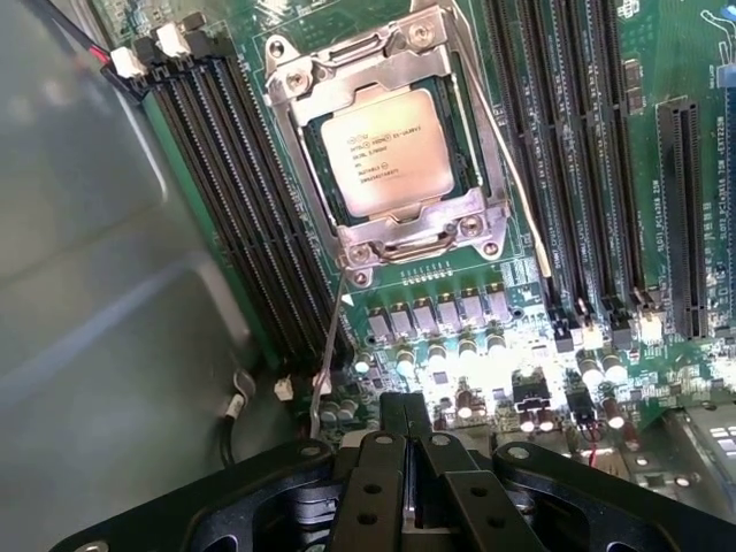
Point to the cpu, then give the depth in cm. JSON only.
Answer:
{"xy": [384, 151], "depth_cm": 16.7}

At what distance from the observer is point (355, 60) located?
0.158m

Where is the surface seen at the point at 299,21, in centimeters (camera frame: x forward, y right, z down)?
(16.0, -2.4, -9.3)

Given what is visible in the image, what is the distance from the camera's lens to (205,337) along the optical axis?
0.201 metres

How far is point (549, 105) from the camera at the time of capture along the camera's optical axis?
0.156 metres

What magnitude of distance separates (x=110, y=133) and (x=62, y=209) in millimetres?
42

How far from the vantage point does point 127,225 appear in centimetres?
16.8

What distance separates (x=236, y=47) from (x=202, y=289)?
102mm

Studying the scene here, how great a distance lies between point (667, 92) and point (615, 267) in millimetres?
63

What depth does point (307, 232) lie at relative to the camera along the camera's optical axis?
0.196 m

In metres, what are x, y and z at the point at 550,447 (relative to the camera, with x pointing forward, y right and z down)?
(0.212, 0.086, 0.078)

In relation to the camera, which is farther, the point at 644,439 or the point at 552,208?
the point at 644,439

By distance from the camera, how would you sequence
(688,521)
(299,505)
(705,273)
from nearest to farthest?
1. (688,521)
2. (299,505)
3. (705,273)

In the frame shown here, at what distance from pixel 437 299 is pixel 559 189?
66 mm

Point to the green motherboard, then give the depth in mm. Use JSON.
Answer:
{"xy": [460, 289], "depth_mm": 194}

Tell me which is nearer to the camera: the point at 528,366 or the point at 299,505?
the point at 299,505

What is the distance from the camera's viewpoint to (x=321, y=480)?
3.94 inches

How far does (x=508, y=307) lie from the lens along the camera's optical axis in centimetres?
19.4

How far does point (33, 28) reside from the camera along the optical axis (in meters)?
0.148
